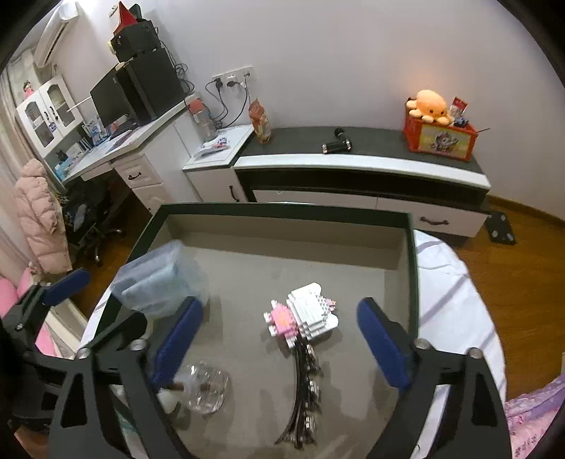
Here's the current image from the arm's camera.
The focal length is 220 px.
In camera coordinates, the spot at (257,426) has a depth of 133 mm.
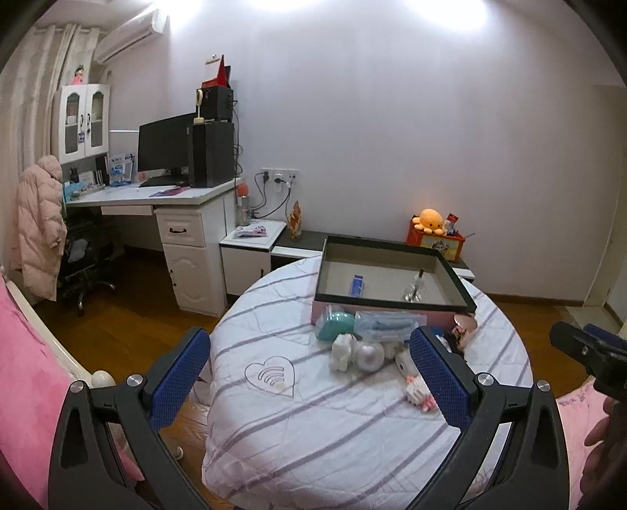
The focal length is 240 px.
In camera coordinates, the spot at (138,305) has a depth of 1362 mm.
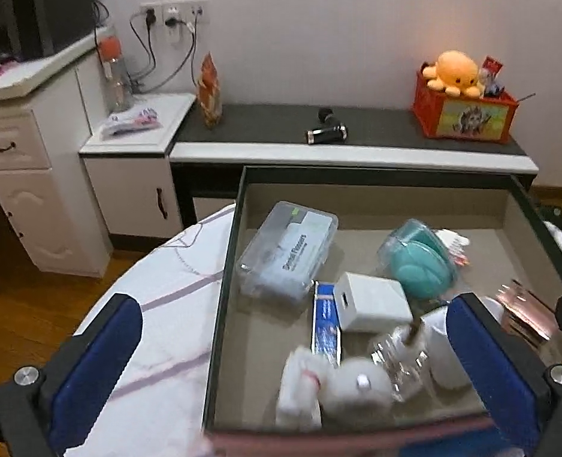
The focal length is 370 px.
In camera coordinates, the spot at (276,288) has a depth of 274 mm.
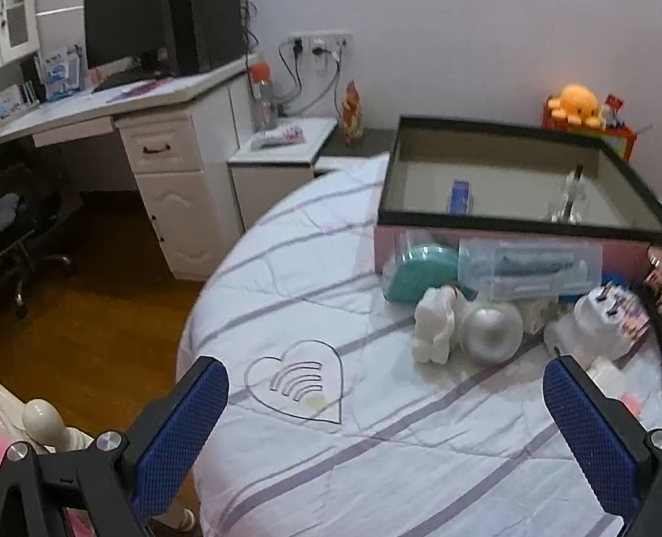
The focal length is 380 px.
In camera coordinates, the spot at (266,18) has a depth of 1223 mm.
